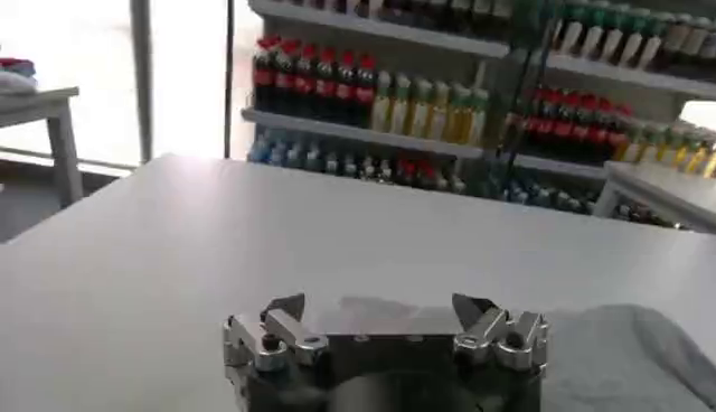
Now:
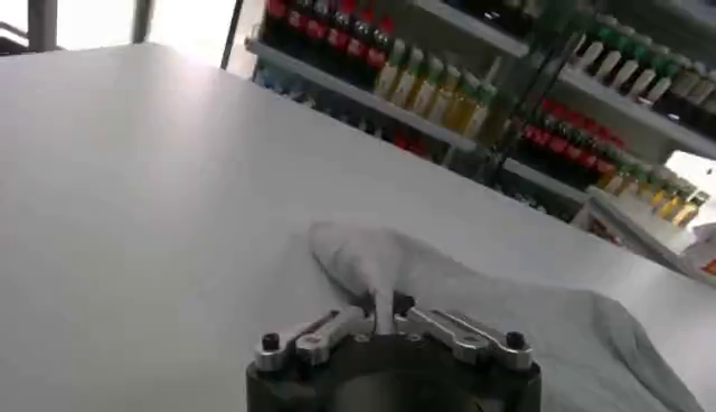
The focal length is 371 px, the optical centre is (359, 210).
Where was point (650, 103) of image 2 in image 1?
[644, 65]
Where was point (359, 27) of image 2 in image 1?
[343, 71]
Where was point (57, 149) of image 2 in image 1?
[114, 297]
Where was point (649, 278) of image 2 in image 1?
[688, 254]
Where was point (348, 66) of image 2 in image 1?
[341, 110]
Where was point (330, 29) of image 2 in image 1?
[316, 81]
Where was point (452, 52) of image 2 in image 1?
[436, 69]
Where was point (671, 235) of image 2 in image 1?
[705, 192]
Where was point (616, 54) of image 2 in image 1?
[597, 29]
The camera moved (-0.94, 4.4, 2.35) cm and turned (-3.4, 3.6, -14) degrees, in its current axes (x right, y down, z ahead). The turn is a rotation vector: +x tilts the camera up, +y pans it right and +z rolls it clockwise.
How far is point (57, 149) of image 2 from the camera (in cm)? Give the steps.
Match in image 1: (114, 297)
Lens distortion: small
With the camera's turn undone = (114, 297) rotated by (3.4, -3.6, 14) degrees = (69, 211)
Disparity in y = 211 − 149 = 62 px
Pixels from centre = 211 − 210 = 1 px
Depth = (focal length × move down − pixels from centre × move ahead) ÷ disparity = (371 × 4.4 − 1 × 2.35) ÷ 62 = (1632.4 − 2.35) ÷ 62 = 1630.05 ÷ 62 = 26.3 cm
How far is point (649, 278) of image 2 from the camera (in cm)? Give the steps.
Match in image 1: (688, 254)
Lens distortion: small
With the camera's turn undone = (688, 254) rotated by (3.4, -3.6, 14) degrees = (629, 301)
Disparity in y = 301 − 278 = 23 px
Pixels from centre = 301 − 210 = 91 px
Depth = (focal length × move down − pixels from centre × move ahead) ÷ disparity = (371 × 4.4 − 91 × 2.35) ÷ 23 = (1632.4 − 213.85) ÷ 23 = 1418.55 ÷ 23 = 61.7 cm
